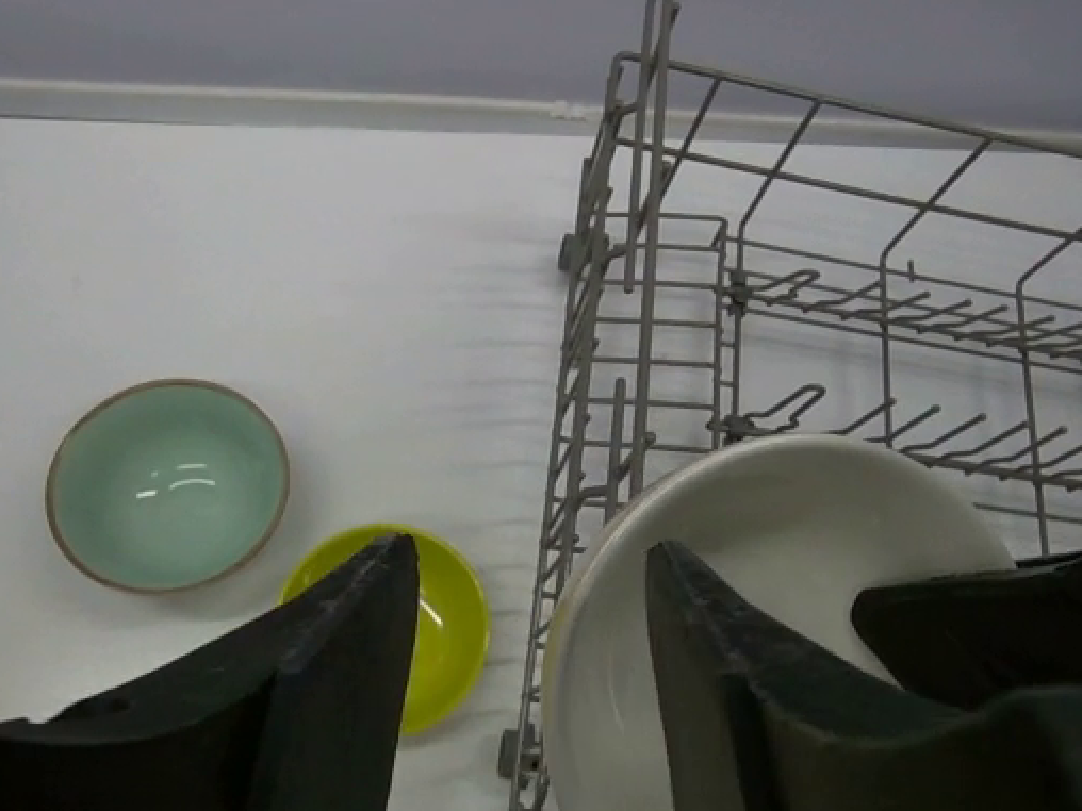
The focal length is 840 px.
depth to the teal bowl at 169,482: 47 centimetres
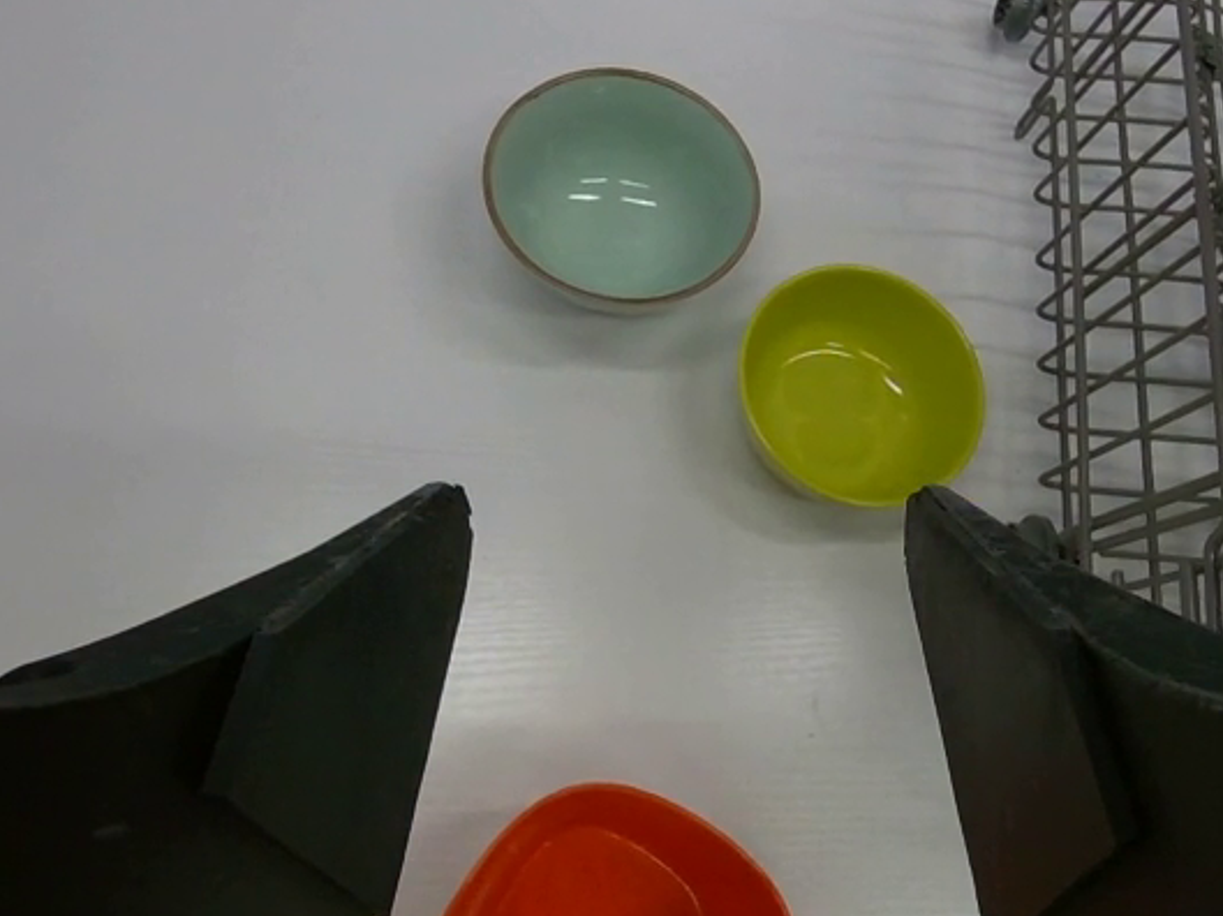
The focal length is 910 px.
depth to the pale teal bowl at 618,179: 43 centimetres
